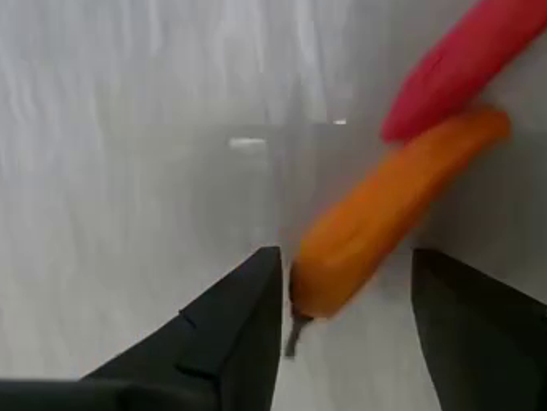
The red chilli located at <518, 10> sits 0.080 metres from the camera.
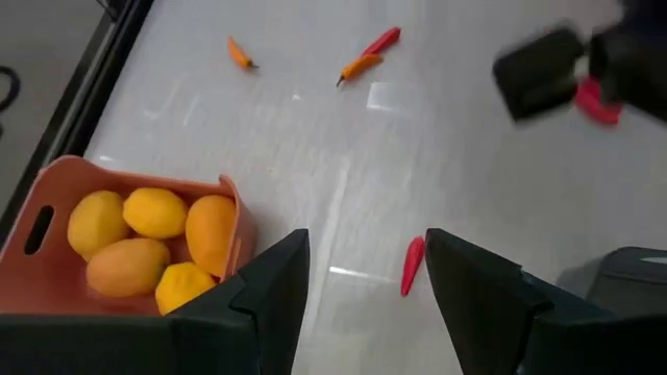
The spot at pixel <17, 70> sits 1.566 metres from the camera.
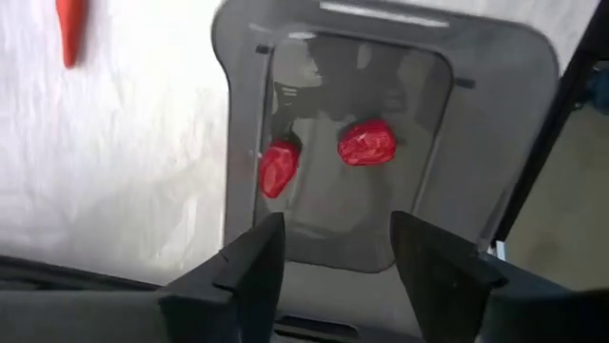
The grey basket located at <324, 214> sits 0.237 metres from the camera.
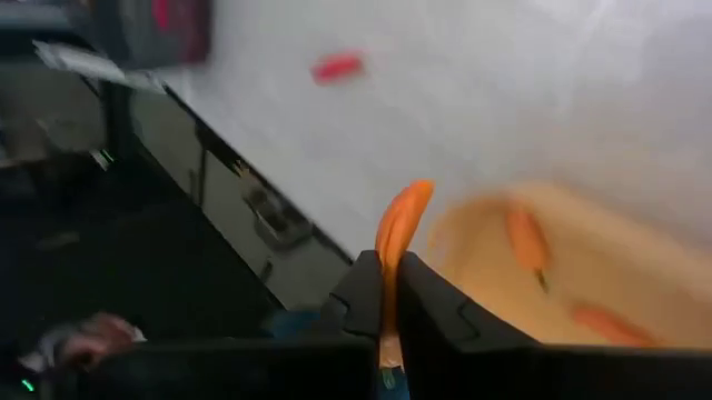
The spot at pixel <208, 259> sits 2.267 metres from the camera.
